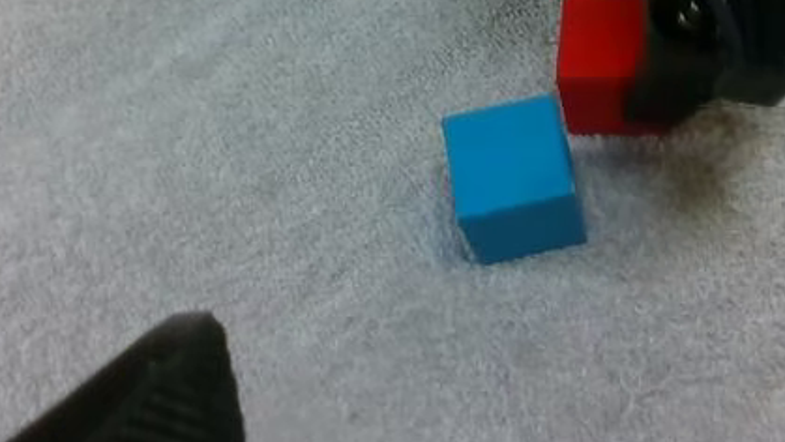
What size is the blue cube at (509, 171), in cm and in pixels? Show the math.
Physical size ≈ 5.2 cm
Endpoints: (494, 105), (528, 254)
Apparent size = sqrt((528 - 494)^2 + (254 - 105)^2) = 153 px
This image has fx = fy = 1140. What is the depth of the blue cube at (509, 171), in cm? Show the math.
Distance from the camera = focal length * physical size / apparent size = 1140 * 5.2 / 153 = 38.7 cm
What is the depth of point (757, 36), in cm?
31.3
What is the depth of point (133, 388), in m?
0.08
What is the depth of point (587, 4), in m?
0.39
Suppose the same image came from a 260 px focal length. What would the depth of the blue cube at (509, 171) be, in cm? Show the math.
Distance from the camera = focal length * physical size / apparent size = 260 * 5.2 / 153 = 8.8 cm
